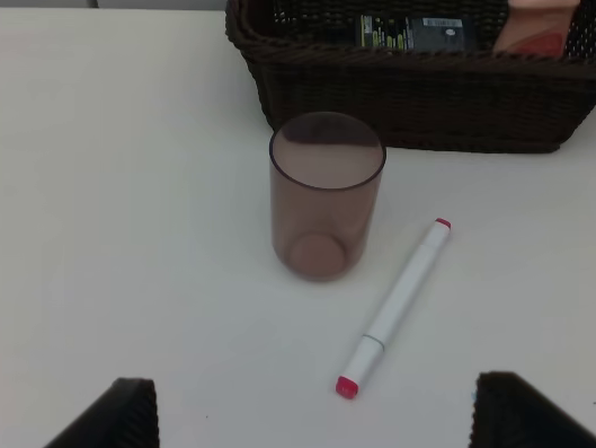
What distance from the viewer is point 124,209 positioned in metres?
0.49

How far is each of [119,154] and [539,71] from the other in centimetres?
30.9

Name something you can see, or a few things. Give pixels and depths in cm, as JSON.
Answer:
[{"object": "red-tipped marker", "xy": [399, 305], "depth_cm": 43.4}, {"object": "dark green bottle", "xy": [416, 32], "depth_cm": 56.4}, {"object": "mauve cup", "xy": [327, 196], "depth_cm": 38.5}]

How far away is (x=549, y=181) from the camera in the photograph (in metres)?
0.53

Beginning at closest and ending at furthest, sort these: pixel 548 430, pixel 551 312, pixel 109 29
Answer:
pixel 548 430, pixel 551 312, pixel 109 29

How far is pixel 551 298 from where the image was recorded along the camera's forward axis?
458mm

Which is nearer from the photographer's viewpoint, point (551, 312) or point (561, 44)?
point (551, 312)

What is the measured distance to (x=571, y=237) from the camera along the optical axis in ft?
1.62

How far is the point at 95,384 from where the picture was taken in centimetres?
40.2

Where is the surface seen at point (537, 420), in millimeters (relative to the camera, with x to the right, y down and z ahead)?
(35, 28, 99)

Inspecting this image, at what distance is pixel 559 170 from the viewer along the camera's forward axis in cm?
53.9

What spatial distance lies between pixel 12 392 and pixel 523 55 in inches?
15.11

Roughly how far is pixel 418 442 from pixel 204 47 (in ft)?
1.30

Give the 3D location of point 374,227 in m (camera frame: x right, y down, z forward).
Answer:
(0.055, 0.002, 0.492)

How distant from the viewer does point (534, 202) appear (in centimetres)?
51.5

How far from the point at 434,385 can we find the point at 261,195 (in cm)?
18.6

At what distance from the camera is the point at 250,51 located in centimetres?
46.4

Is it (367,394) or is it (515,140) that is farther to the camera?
(515,140)
